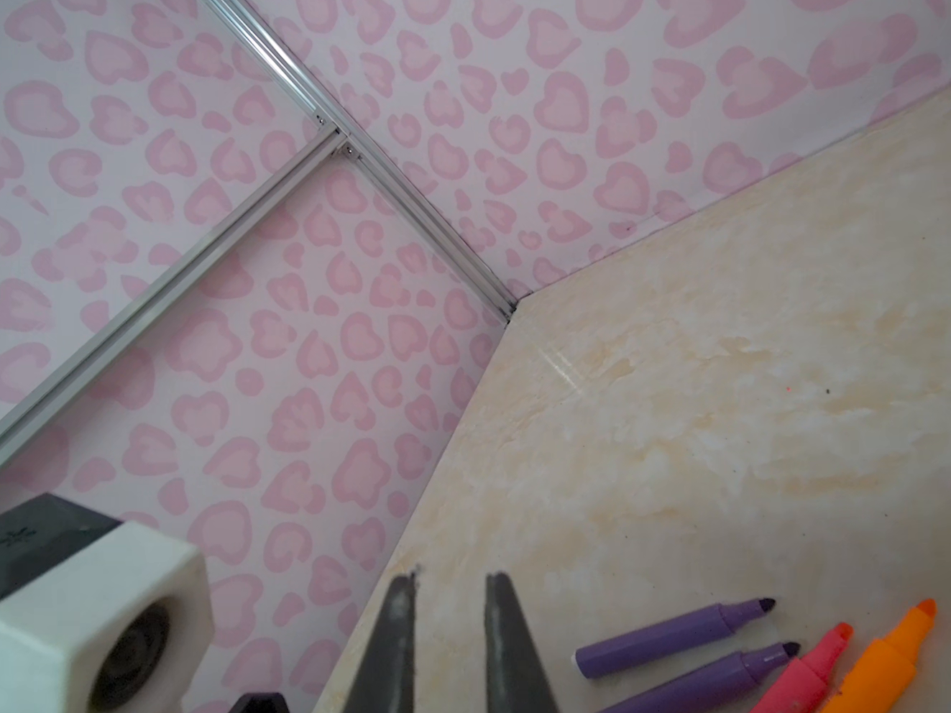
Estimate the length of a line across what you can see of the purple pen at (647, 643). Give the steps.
Real span ~ 11.7 cm
Opposite edges: (576, 666), (774, 603)
Span in the image = sqrt((774 - 576)**2 + (666 - 603)**2) = 208 px
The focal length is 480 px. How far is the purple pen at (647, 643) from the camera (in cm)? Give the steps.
Depth = focal length * real span / span in the image = 480 * 11.7 / 208 = 27.0 cm
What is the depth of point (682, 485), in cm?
34.2
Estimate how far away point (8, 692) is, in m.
0.078
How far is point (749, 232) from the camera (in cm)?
47.1
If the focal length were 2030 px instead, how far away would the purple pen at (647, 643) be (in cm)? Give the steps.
Depth = focal length * real span / span in the image = 2030 * 11.7 / 208 = 114.2 cm
